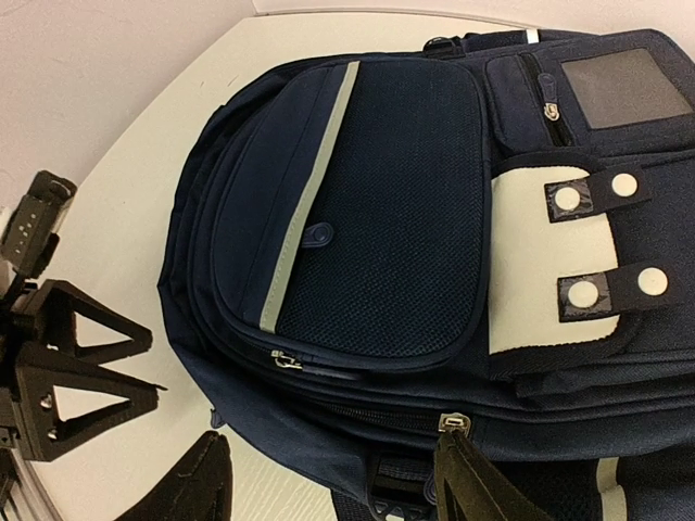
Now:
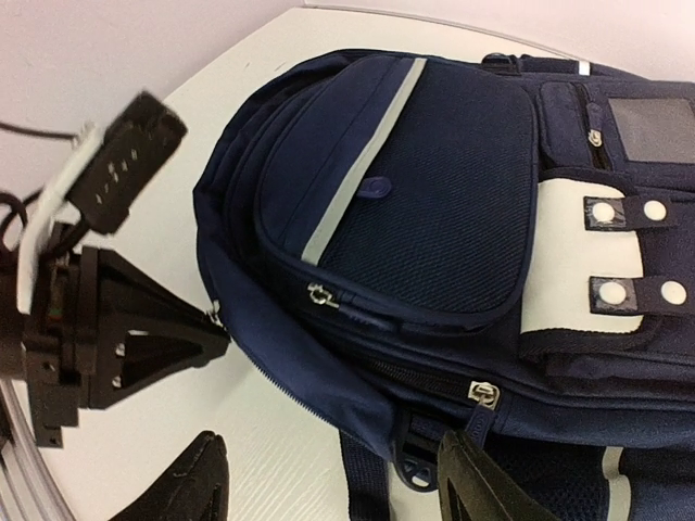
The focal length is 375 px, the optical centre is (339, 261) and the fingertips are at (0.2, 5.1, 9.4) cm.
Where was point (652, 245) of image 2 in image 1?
[625, 227]
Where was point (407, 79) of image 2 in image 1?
[341, 92]
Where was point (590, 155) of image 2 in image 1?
[548, 133]
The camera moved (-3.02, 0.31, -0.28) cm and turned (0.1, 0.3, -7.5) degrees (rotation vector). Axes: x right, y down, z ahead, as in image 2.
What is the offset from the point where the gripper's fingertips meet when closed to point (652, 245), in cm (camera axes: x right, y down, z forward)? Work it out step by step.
In image 1: (625, 227)
Lens distortion: too large to triangulate
Depth by eye ≈ 15.1 cm
Right of the camera ≈ 16.6 cm
Down from the camera ≈ -0.8 cm
From the fingertips = (right, down, depth) - fingertips = (16.6, -0.8, 15.1) - (0.2, 5.1, 9.4) = (16.4, -5.9, 5.7) cm
Is that point where the fingertips would close? no
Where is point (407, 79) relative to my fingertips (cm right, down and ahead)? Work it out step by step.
In image 1: (341, 92)
Lens distortion: too large to triangulate
Depth by eye ≈ 25.6 cm
Right of the camera ≈ 5.1 cm
Down from the camera ≈ -13.7 cm
From the fingertips = (right, down, depth) - fingertips = (5.1, -13.7, 25.6) - (0.2, 5.1, 9.4) = (4.9, -18.8, 16.2) cm
Is that point where the fingertips would close? no
